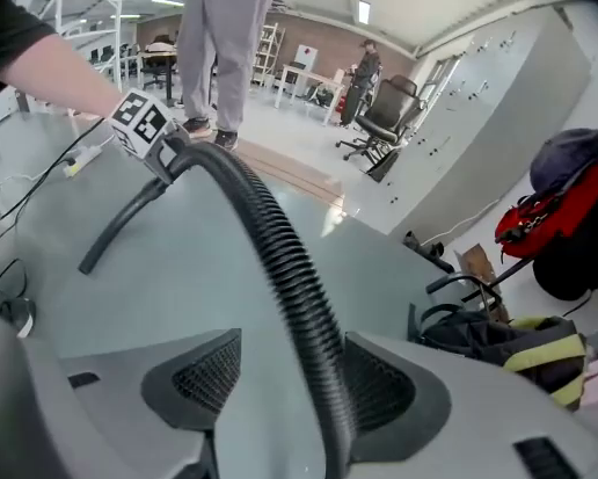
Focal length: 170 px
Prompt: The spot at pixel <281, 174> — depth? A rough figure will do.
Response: about 93 cm

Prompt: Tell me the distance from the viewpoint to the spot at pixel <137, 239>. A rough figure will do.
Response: about 35 cm

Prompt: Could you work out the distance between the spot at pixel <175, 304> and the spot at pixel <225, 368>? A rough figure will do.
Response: about 33 cm

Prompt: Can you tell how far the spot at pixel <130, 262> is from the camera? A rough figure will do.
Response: about 31 cm

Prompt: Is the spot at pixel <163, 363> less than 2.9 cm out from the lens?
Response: no

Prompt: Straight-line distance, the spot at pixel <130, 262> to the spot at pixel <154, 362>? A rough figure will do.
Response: about 44 cm

